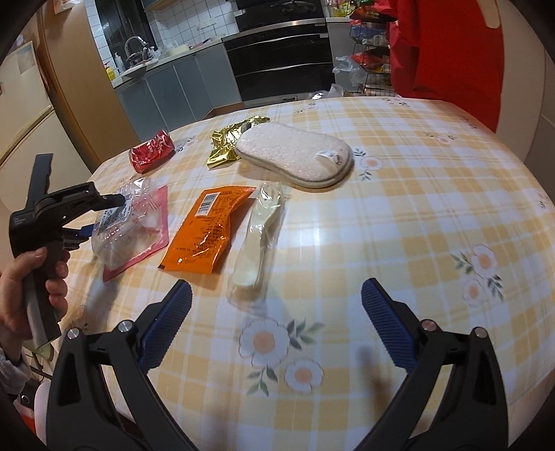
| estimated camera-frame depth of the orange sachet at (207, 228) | 0.206 m |
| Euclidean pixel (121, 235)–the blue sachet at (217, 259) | not visible |
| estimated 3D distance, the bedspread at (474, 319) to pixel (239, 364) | no bedspread in view |
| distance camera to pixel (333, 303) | 0.150 m |
